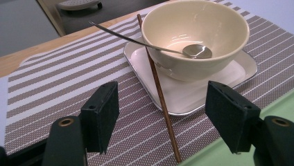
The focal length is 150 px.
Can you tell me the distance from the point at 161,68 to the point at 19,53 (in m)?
0.31

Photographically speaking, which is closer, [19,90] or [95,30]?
[19,90]

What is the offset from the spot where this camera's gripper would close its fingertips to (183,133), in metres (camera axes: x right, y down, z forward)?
(0.031, 0.049, 0.054)

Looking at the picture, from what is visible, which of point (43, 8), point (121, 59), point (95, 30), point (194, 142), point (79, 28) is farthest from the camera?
point (79, 28)

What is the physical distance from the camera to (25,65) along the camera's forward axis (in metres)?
0.26

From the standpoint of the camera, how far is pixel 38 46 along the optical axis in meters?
0.32

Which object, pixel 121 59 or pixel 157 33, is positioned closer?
pixel 157 33

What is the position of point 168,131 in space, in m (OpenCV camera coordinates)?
(0.022, 0.049, 0.153)

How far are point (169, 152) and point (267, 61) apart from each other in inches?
7.81

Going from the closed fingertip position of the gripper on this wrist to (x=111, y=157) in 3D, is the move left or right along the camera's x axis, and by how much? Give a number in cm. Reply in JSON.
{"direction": "left", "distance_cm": 4.8}

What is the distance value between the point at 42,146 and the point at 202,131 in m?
0.15

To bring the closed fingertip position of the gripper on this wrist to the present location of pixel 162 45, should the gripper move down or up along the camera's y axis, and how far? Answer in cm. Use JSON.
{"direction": "up", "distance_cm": 6.3}

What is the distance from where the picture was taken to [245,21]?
0.17m

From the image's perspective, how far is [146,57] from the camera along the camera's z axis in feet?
0.79

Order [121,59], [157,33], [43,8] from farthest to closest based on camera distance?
1. [43,8]
2. [121,59]
3. [157,33]

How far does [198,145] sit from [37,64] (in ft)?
0.91

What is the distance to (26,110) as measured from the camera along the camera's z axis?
0.20 metres

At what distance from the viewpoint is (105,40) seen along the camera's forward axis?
28.0 centimetres

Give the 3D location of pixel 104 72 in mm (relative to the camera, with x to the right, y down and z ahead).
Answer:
(-65, -17, 232)

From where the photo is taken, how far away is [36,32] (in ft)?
3.63

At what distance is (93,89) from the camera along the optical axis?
21.3cm

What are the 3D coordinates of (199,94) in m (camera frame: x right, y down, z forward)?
(0.067, 0.015, 0.194)

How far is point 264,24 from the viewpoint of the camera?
275 mm

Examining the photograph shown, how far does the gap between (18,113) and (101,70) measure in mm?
123

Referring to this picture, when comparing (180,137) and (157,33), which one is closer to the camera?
(180,137)

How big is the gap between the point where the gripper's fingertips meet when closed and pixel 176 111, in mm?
77

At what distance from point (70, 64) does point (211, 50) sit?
0.22m
